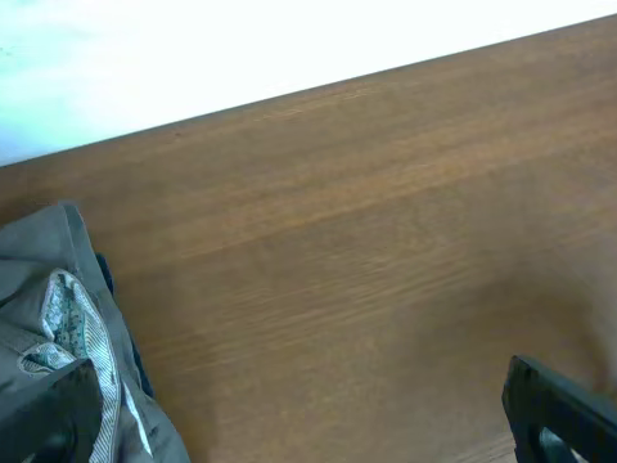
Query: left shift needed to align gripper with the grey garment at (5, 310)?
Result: yep
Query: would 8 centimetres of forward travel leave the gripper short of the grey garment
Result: yep
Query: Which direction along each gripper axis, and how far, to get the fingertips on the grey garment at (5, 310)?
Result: left 21.5 centimetres, down 10.8 centimetres and forward 17.0 centimetres
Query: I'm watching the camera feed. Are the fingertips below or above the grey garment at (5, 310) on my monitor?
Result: below
